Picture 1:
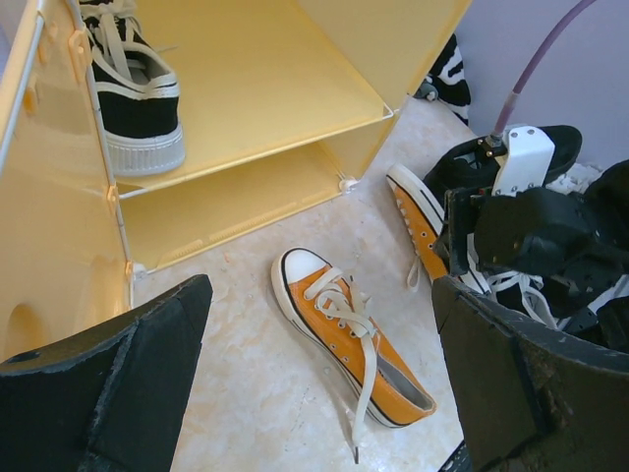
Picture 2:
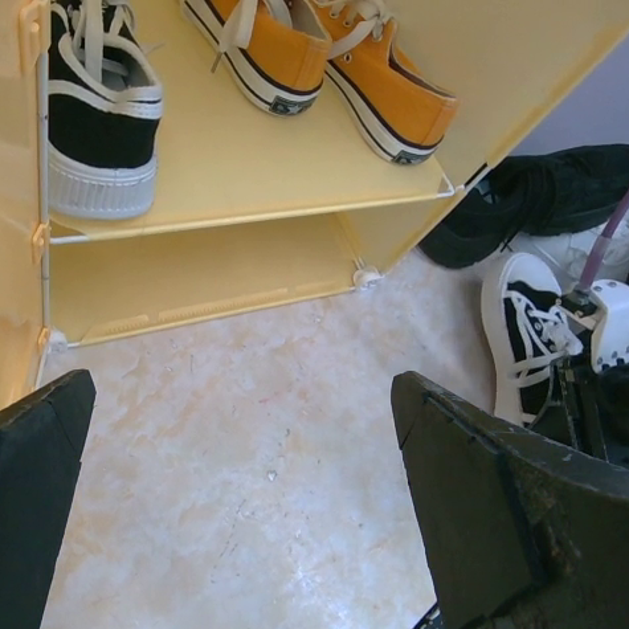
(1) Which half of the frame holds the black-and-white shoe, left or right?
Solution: left
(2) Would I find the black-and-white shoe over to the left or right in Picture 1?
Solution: left
